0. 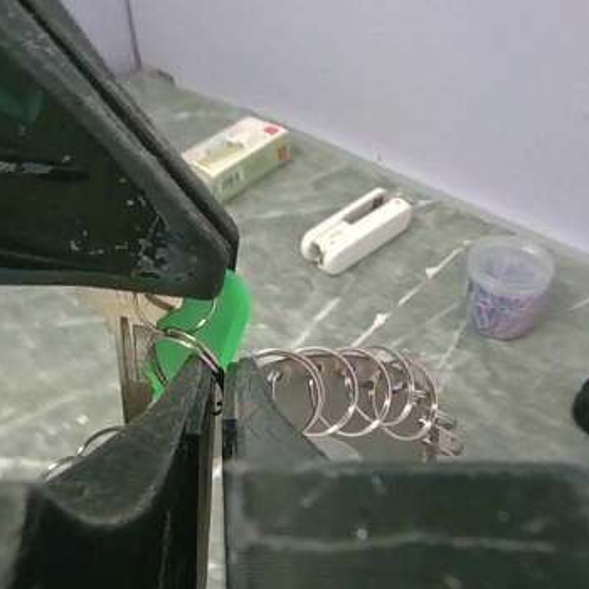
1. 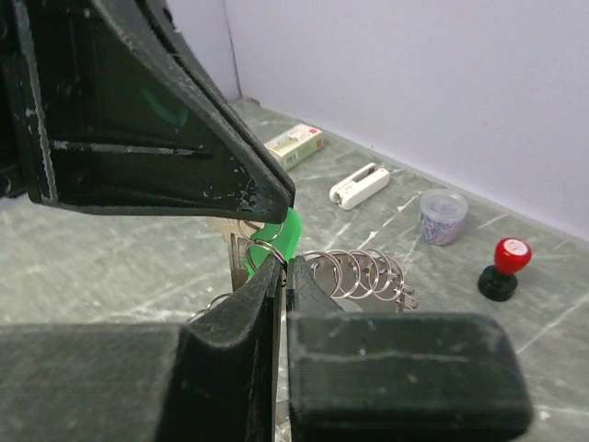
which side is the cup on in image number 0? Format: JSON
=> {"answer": "right"}
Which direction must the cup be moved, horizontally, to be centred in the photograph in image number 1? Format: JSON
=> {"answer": "left"}
